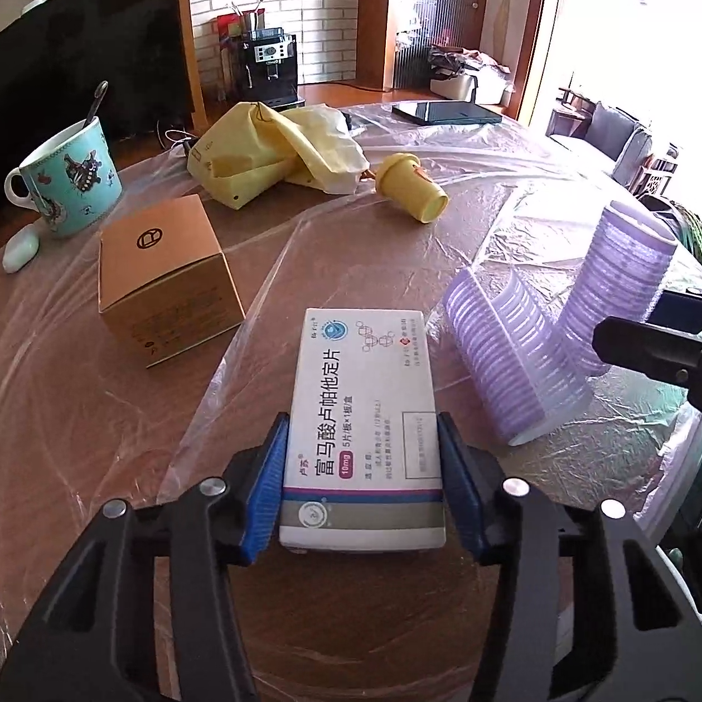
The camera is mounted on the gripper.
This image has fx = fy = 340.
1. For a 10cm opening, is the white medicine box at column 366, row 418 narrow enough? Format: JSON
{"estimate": true}
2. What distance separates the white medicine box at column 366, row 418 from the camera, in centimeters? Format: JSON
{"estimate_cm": 11.0}
